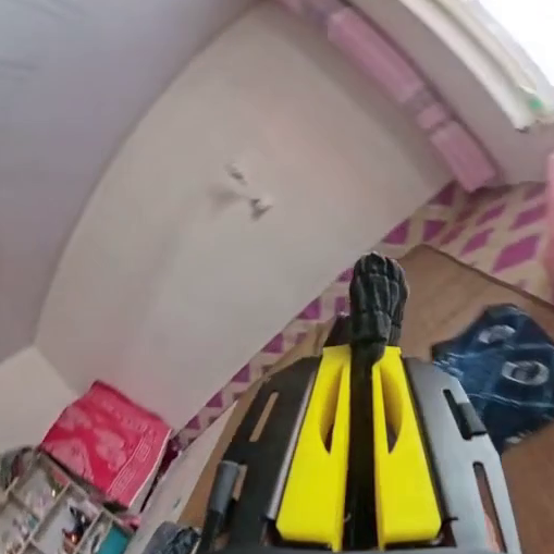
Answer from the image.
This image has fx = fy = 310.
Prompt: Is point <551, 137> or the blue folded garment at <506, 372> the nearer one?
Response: Closer: the blue folded garment at <506, 372>

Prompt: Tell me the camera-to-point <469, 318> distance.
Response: Roughly 2.6 feet from the viewpoint.

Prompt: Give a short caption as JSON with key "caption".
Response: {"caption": "Gripper view of a room with a blue garment on a brown surface"}

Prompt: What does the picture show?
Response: A tilted view past a black and yellow gripper shows a room with a pale wall, a blue garment on a brown surface, purple diamond-patterned material, a red patterned cloth and a compartment tray of small items.

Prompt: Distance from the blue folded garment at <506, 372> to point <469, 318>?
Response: ~1.2 feet

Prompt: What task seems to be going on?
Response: Probably handling or folding clothes

